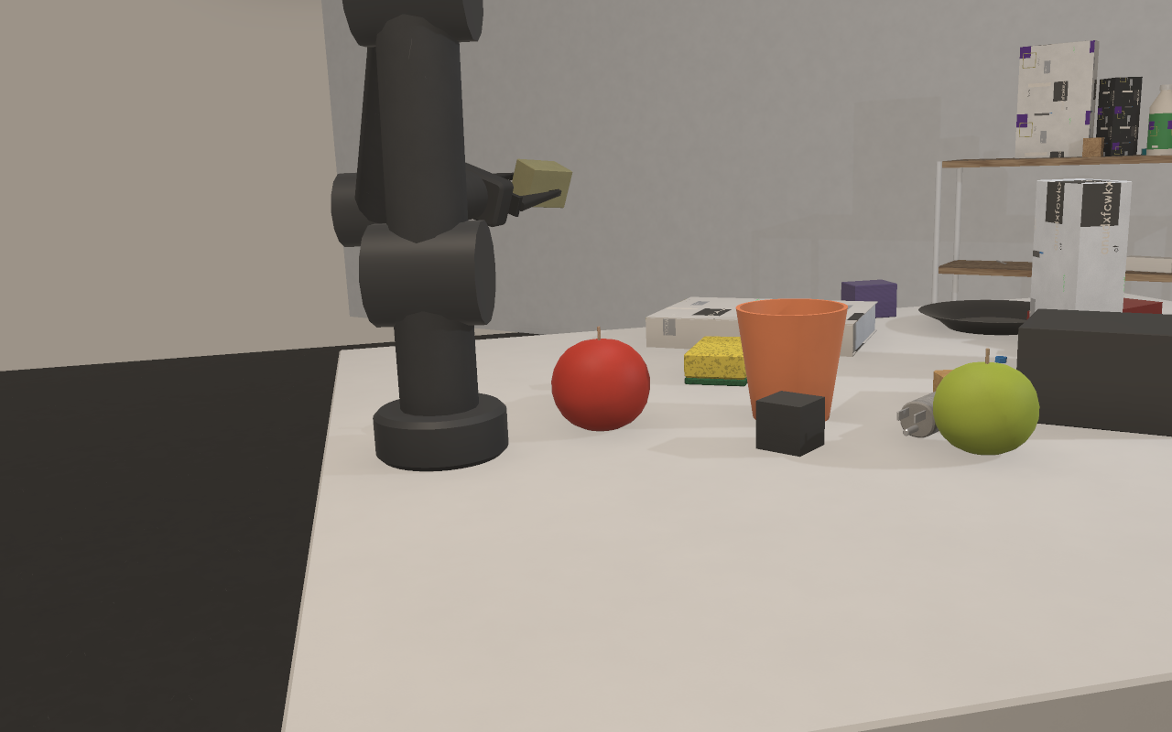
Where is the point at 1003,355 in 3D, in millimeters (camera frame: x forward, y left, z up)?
(979, -409, 10)

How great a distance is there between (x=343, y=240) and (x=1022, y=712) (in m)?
0.76

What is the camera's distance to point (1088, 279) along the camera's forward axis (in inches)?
33.12

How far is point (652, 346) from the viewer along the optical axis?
1088 millimetres

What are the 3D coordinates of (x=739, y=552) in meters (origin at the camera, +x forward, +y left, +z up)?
(0.530, -0.081, -0.099)

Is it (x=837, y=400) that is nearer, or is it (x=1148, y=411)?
(x=1148, y=411)

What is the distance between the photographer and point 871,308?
110.1 centimetres

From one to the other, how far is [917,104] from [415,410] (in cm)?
382.7

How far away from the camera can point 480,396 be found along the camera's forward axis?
29.43 inches

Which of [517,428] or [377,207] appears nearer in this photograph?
[517,428]

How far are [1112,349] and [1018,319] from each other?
0.45 metres

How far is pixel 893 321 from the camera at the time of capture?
3.888 ft

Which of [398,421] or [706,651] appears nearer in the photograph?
[706,651]

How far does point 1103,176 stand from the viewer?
371.7 cm

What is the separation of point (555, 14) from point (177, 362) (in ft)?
8.51

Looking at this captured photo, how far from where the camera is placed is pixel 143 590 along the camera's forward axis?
92.27 inches

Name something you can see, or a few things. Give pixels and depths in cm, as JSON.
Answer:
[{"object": "box", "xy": [1079, 244], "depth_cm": 83.5}, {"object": "cup", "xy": [791, 346], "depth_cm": 74.0}]

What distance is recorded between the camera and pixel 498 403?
0.73m
